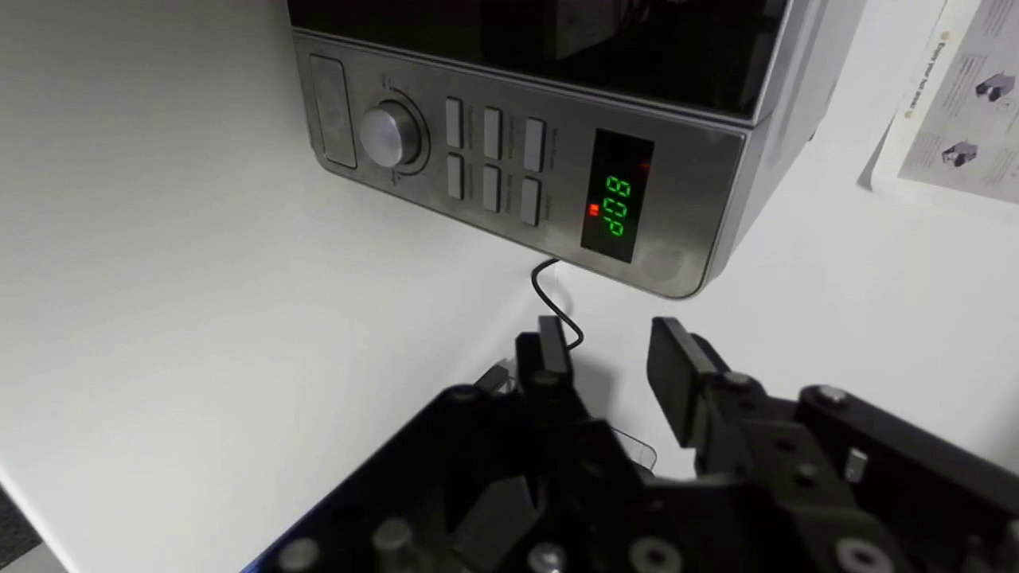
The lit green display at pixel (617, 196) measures 2 cm across.
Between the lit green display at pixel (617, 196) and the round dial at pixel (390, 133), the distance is 11 cm.
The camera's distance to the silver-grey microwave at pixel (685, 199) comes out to 21 cm.
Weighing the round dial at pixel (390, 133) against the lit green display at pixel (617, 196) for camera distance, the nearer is the lit green display.
